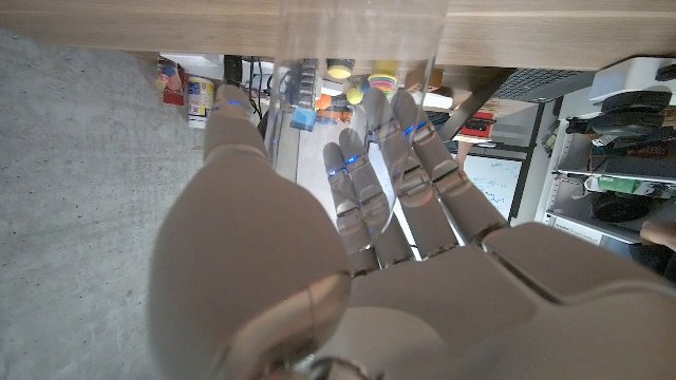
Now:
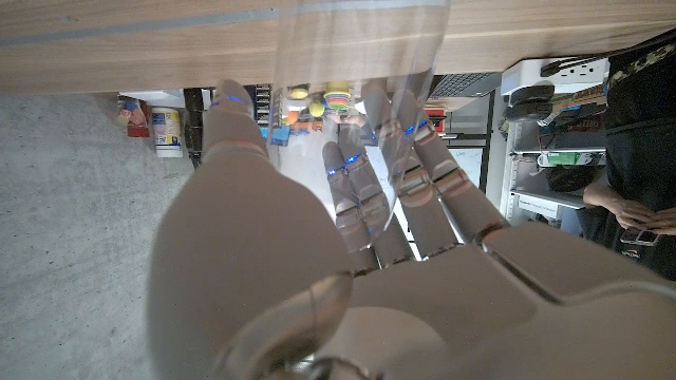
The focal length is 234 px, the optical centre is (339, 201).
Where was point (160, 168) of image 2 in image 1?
[189, 138]
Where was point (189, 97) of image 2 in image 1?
[229, 66]
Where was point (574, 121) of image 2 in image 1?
[636, 145]
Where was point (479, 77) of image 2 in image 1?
[554, 77]
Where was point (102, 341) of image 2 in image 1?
[119, 300]
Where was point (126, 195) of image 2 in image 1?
[155, 161]
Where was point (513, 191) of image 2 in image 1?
[550, 213]
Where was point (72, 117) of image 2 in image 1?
[112, 75]
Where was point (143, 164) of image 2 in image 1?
[174, 132]
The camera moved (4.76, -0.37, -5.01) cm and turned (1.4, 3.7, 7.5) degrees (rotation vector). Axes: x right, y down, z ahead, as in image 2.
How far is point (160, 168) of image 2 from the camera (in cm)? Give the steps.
Match in image 1: (189, 138)
Lens distortion: small
With the camera's turn undone = (189, 138) rotated by (-1.4, -3.7, -7.5) degrees = (161, 163)
Parallax in y = 163 - 168 = -5 px, too small to triangulate
Estimated depth ≈ 116.9 cm
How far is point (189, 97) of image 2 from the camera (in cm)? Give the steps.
Match in image 1: (229, 66)
Lens distortion: small, but non-square pixels can throw off triangulation
Estimated depth ≈ 64.5 cm
